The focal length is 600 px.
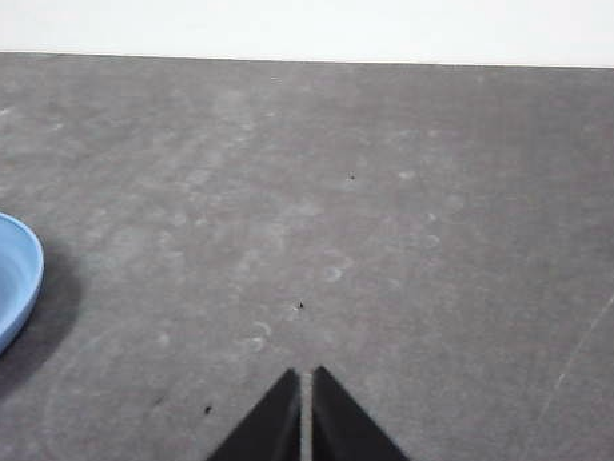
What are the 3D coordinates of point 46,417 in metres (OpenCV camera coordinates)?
(-0.120, 0.086, 0.275)

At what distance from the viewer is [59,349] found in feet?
1.03

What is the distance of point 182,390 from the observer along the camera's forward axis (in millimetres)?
284

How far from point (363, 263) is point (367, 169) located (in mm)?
132

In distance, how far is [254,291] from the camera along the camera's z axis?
34.9 centimetres

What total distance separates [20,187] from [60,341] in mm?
204

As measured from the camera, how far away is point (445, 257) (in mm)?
372

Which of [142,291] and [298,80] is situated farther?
[298,80]

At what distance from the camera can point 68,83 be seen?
2.277ft

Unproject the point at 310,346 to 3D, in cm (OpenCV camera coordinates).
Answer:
(0.2, 6.0, 30.7)

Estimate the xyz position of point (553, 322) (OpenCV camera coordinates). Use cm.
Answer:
(12.9, 4.8, 31.7)

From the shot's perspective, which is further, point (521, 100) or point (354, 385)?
point (521, 100)

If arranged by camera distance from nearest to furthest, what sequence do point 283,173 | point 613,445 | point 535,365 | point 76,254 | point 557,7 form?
point 613,445, point 535,365, point 76,254, point 283,173, point 557,7

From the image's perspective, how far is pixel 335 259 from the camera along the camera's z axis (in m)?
0.37

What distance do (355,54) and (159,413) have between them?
55.0 cm

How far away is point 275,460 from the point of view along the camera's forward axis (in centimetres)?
8.5

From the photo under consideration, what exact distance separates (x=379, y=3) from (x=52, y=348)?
0.53 m

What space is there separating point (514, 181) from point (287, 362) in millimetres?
249

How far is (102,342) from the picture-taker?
0.32 m

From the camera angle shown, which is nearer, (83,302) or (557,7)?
(83,302)

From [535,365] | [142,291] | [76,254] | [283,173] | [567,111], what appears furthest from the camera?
[567,111]

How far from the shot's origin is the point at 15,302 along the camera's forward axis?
13.32 inches

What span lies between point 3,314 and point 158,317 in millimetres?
86
